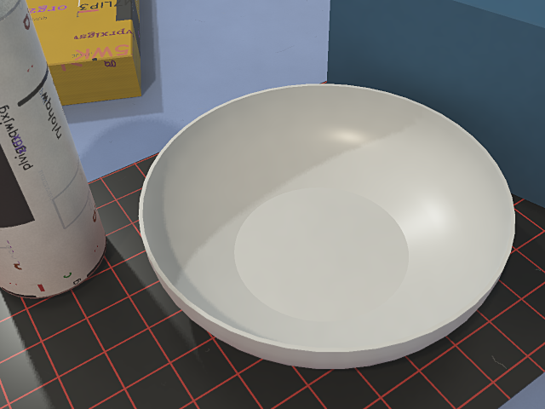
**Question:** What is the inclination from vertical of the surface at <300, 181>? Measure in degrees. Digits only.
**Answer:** 67

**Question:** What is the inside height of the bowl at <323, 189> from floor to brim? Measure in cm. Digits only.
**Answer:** 3.9

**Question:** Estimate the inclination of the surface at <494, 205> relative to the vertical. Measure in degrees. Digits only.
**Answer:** 16

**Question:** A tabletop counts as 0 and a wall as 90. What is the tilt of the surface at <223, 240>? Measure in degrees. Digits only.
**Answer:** 23

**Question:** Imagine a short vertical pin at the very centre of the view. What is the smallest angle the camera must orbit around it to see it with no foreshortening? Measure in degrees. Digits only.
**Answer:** 46

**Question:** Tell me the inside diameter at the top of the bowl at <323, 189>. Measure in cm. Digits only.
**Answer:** 15.4

